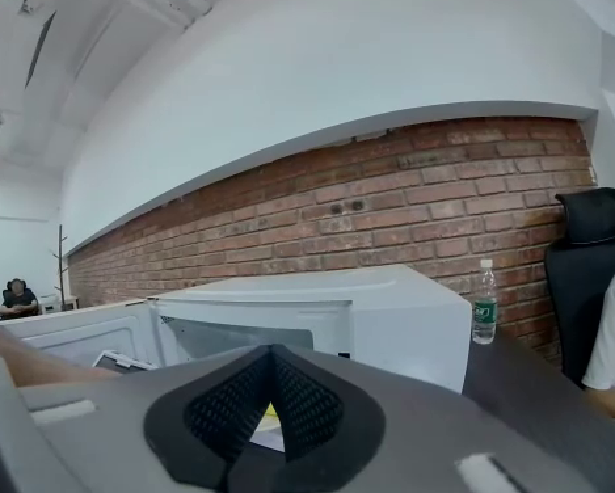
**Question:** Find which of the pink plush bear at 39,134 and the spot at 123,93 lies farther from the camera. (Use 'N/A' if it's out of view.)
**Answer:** N/A

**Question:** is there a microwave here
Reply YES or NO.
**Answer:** YES

